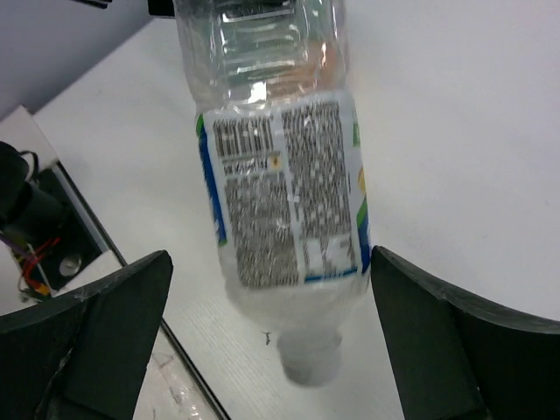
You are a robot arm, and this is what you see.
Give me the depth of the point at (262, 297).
0.130 m

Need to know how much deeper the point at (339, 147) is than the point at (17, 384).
0.058 m

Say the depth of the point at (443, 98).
0.393 m

